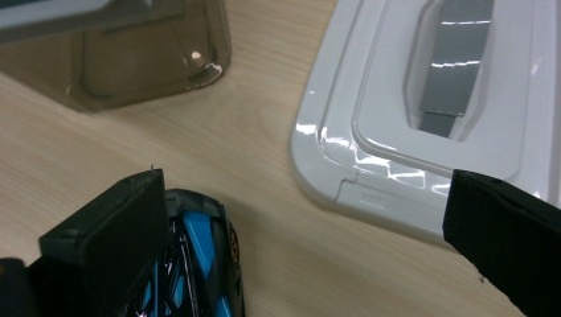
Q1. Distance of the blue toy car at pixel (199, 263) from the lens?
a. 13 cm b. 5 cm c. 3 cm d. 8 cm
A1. a.

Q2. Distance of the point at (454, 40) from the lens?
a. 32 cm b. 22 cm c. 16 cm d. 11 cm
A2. c.

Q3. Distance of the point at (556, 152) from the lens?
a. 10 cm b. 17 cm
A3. b.

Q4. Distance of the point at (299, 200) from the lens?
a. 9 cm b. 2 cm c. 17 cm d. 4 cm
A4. c.

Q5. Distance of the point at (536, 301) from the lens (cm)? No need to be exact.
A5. 6 cm

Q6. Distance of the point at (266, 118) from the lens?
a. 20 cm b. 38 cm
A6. a.

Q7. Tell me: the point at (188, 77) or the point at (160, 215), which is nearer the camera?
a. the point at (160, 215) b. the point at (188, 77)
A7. a.

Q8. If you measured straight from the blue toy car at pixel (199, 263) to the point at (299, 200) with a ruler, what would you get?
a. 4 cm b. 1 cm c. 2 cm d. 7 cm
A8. d.

